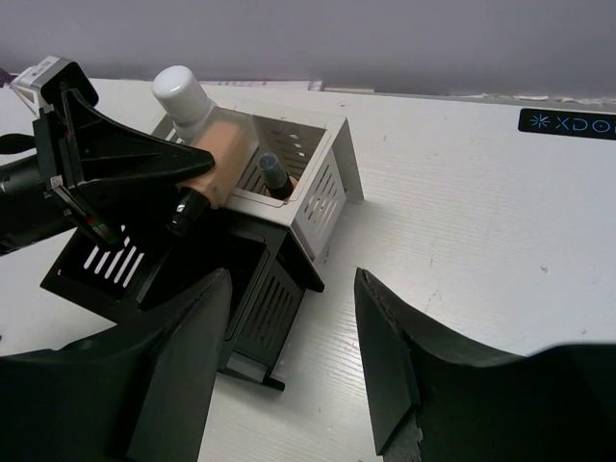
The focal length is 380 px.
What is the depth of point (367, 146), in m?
0.450
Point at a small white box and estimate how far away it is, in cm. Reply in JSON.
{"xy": [311, 141], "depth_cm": 33.2}
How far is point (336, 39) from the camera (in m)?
0.465
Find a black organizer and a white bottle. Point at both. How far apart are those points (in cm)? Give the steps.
Black organizer: pixel (279, 257), depth ≈ 28.8 cm
White bottle: pixel (178, 91), depth ≈ 29.0 cm
Offset across the image ≈ 15.0 cm
Depth offset = 29.0 - 28.8 = 0.2 cm
Straight-line distance = √(offset across the image² + depth offset²) = √(15.0² + 0.2²) = 15.0 cm
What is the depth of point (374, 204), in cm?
41.3
